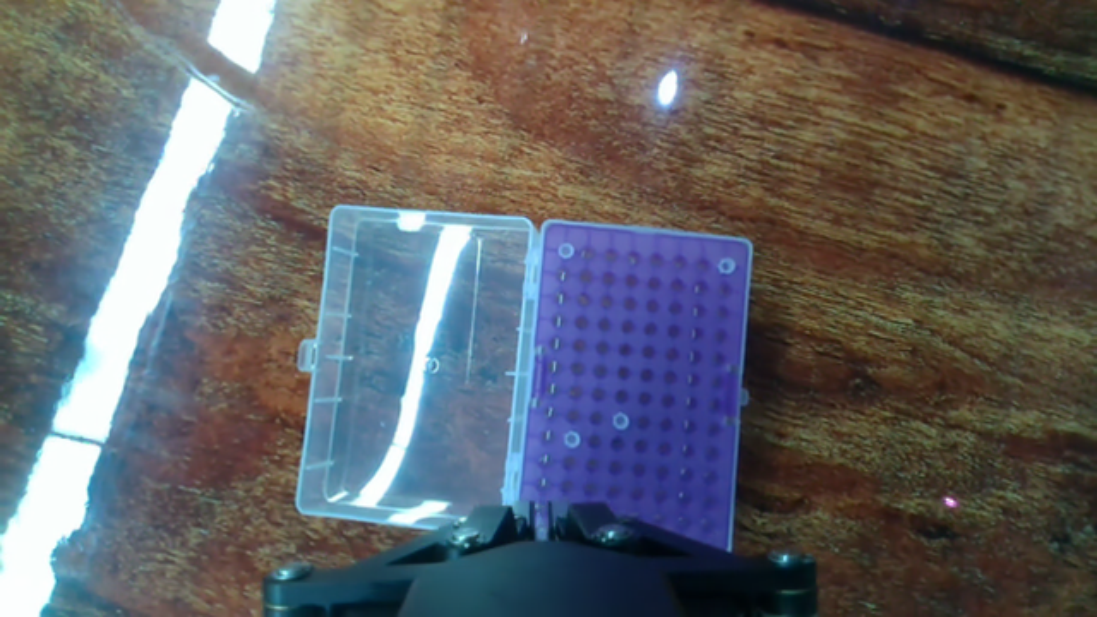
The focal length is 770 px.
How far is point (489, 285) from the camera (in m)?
0.34
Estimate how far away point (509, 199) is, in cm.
34.5
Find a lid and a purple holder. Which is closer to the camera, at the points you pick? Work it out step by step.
Lid: pixel (408, 359), depth ≈ 33.7 cm
Purple holder: pixel (638, 396), depth ≈ 29.4 cm
Compare the depths: 29.4 < 33.7
Answer: purple holder
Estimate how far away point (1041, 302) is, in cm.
34.7
